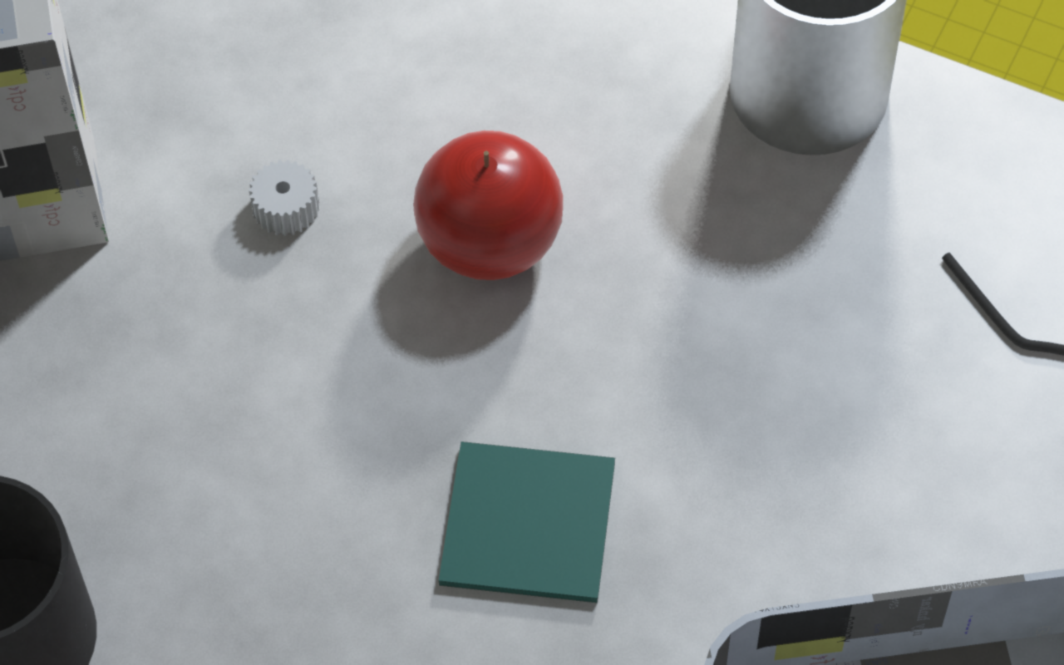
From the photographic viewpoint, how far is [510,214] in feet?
4.109

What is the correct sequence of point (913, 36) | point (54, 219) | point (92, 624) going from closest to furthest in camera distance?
point (92, 624), point (54, 219), point (913, 36)

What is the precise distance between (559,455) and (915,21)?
1.150m

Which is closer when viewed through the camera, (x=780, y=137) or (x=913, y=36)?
(x=780, y=137)

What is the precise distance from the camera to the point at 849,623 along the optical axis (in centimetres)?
115.5

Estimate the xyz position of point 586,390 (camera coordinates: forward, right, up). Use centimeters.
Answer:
(127.0, 2.7, -2.8)

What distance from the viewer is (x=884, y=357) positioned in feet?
4.194

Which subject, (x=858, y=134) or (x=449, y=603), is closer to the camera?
(x=449, y=603)

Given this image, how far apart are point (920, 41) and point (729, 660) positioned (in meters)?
1.223

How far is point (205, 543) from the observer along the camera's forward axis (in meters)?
1.228

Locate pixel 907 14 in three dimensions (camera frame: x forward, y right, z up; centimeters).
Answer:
(230.1, 33.2, 28.1)

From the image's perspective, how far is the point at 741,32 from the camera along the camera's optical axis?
130.2 cm

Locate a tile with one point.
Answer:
(528,522)

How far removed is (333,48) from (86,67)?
0.431 feet

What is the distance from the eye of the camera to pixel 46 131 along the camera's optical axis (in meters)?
1.232

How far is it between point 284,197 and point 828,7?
30.3cm

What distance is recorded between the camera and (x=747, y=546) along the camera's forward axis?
122.5 cm

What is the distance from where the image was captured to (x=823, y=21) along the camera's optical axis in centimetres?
125.2
